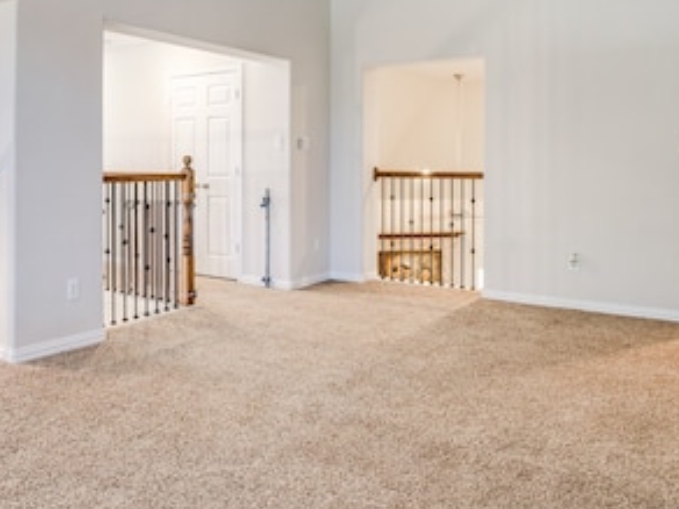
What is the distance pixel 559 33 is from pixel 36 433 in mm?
4719

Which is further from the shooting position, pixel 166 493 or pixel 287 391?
pixel 287 391

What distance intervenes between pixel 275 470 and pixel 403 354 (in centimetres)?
171

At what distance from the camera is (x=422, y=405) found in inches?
133

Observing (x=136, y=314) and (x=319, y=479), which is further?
(x=136, y=314)

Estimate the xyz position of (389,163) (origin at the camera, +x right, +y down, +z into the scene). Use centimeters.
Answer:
(61, -120, 857)

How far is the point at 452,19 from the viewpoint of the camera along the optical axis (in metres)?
5.79

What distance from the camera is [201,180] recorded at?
699 cm

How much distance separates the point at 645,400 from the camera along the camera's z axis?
140 inches

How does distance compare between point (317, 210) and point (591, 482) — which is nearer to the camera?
point (591, 482)

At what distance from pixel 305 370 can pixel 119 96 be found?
528 centimetres

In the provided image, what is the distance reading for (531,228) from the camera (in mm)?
5711

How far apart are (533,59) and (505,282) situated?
74.0 inches

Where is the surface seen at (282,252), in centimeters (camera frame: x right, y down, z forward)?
(-55, -5, 623)

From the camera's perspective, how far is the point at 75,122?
3988 millimetres

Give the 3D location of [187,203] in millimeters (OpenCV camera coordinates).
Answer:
(-1287, -442, 5455)

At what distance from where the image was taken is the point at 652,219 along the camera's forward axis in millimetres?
5267

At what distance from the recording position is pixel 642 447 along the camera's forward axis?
9.82ft

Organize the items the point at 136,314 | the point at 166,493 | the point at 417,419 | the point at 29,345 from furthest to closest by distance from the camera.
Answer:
the point at 136,314, the point at 29,345, the point at 417,419, the point at 166,493

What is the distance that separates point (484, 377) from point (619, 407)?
0.67m

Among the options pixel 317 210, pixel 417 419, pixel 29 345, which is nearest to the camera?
pixel 417 419

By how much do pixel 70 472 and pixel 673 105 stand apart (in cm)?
472

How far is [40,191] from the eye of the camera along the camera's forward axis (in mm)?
3837
